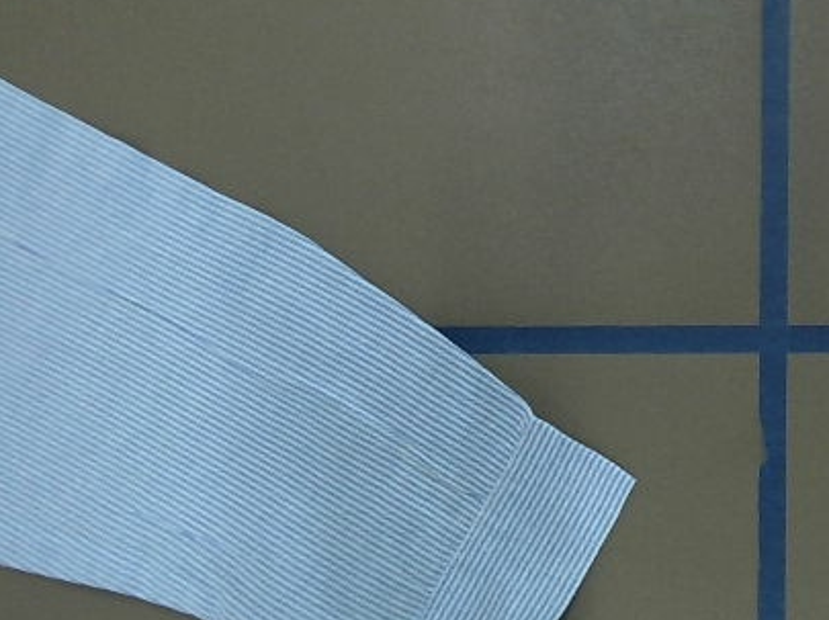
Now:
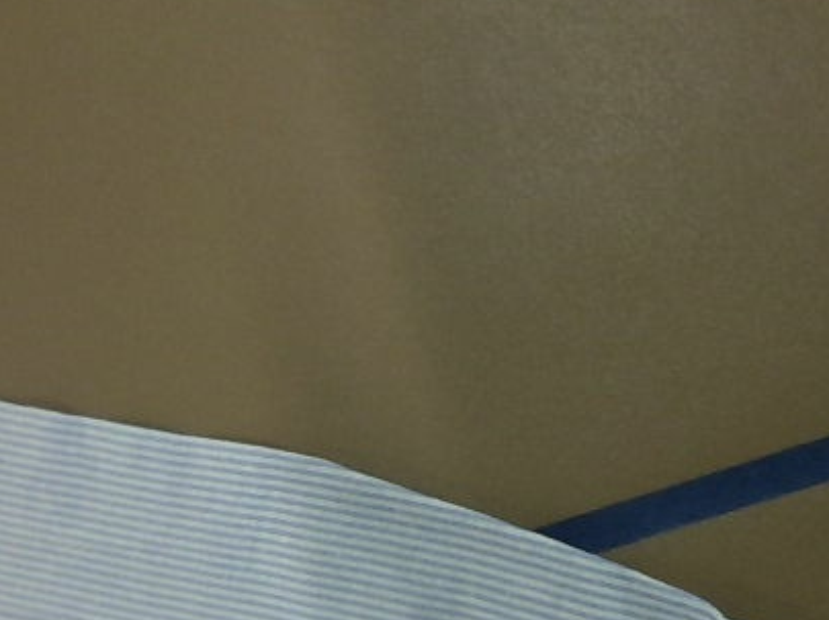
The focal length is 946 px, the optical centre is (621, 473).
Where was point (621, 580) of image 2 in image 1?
[478, 373]
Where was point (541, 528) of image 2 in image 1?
[437, 327]
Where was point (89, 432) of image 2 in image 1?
[153, 169]
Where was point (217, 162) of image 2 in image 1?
[295, 18]
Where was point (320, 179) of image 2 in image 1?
[361, 54]
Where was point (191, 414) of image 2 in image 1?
[227, 180]
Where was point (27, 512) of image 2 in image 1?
[94, 209]
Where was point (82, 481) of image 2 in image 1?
[139, 200]
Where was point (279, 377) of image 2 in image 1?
[295, 175]
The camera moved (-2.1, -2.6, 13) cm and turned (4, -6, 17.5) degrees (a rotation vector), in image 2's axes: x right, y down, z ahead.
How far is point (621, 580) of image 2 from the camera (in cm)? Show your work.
Same point in image 1: (478, 373)
Lens distortion: small
Without the rotation = (478, 373) rotated by (-4, 6, -17.5) degrees = (564, 471)
Parallax in y = 471 - 580 = -109 px
Pixels from centre = 471 - 473 = -2 px
Depth = (focal length * move down - pixels from centre * move ahead) / parallax = (946 * (-2.6) - (-2) * 13) / (-109) = (-2459.6 - (-26)) / (-109) = -2433.6 / (-109) = 22.3 cm
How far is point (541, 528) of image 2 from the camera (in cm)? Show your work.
Same point in image 1: (437, 327)
Lens distortion: small
Without the rotation = (437, 327) rotated by (-4, 6, -17.5) degrees = (513, 441)
Parallax in y = 441 - 528 = -87 px
Pixels from centre = 441 - 473 = -32 px
Depth = (focal length * move down - pixels from centre * move ahead) / parallax = (946 * (-2.6) - (-32) * 13) / (-87) = (-2459.6 - (-416)) / (-87) = -2043.6 / (-87) = 23.5 cm
